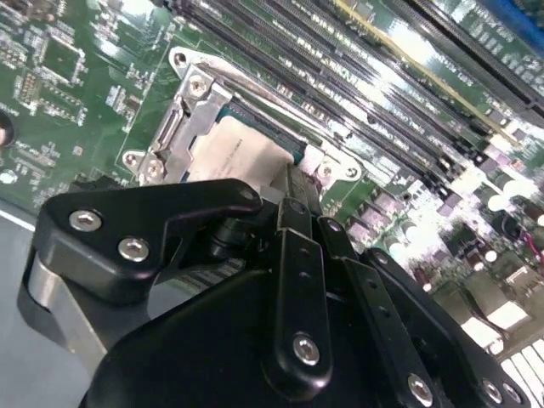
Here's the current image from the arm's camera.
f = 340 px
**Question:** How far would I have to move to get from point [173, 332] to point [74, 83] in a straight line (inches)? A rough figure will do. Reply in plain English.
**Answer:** The Euclidean distance from point [173, 332] to point [74, 83] measures 6 in.

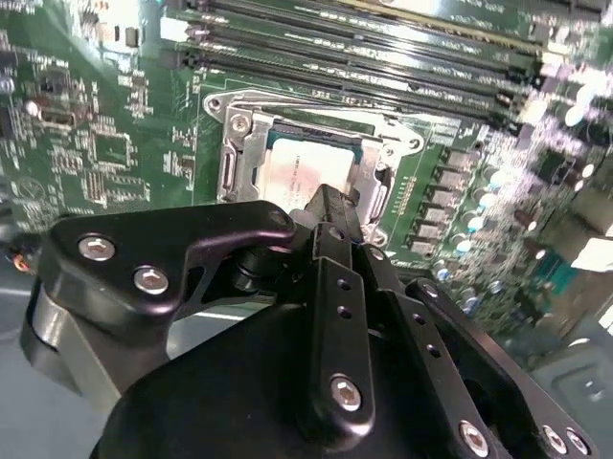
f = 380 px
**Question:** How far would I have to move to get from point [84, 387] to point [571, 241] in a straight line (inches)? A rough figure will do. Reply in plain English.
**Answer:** The Euclidean distance from point [84, 387] to point [571, 241] measures 9 in.

